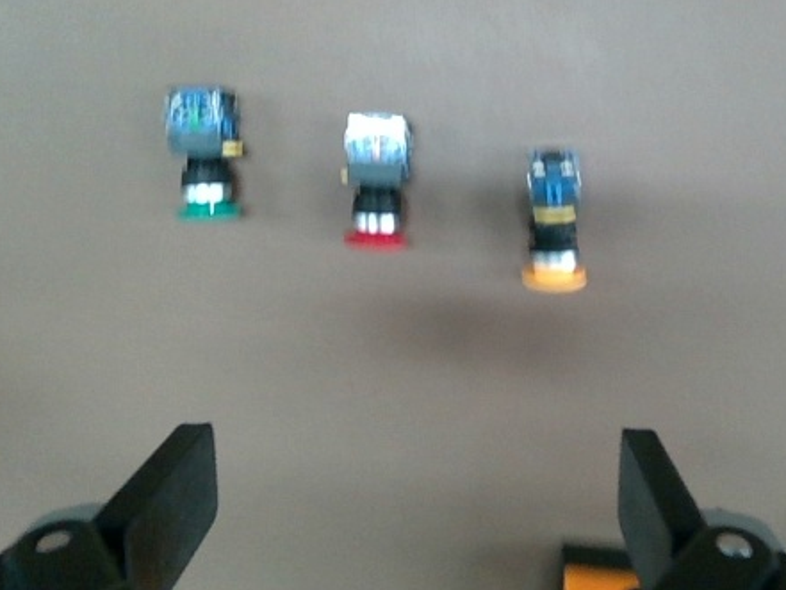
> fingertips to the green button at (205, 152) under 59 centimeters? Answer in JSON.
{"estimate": true}
